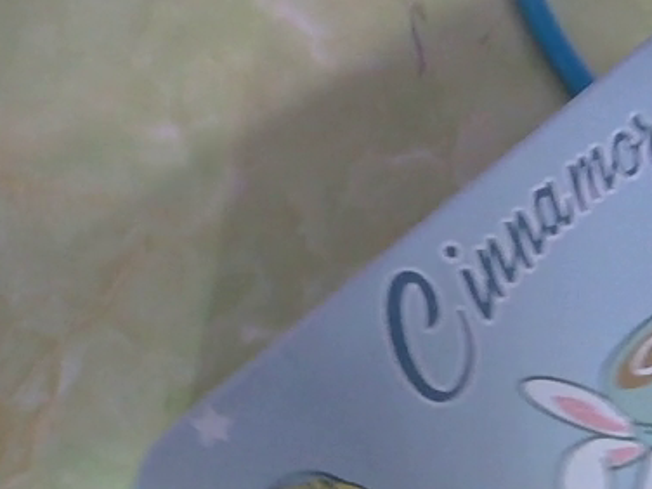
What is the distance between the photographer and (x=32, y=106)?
0.644ft

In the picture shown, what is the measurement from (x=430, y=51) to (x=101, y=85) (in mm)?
101

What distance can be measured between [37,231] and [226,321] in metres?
0.056

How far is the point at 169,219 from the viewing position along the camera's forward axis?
0.193 m

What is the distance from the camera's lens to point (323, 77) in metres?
0.212

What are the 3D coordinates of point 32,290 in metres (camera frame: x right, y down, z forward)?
(-0.077, 0.012, 0.183)

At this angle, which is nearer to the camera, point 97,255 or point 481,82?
point 97,255

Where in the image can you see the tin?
(644, 384)

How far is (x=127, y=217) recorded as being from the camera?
0.192m

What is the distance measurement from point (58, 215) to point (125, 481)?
0.073 meters

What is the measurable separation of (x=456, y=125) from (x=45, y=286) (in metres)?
0.129

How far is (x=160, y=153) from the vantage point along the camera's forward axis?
19.8 centimetres

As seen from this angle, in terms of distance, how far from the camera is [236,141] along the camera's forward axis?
20.2cm

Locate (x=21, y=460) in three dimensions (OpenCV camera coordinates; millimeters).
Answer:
(-76, 54, 171)

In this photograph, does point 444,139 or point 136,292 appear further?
point 444,139

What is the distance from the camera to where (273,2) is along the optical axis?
21.7cm

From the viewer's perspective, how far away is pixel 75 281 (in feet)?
0.607
